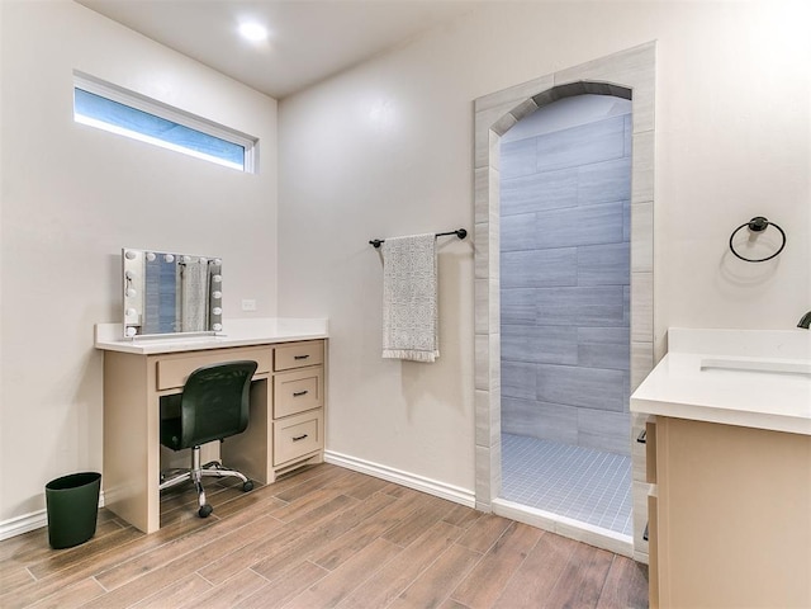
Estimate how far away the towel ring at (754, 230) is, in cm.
158.9
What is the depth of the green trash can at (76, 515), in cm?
192.7
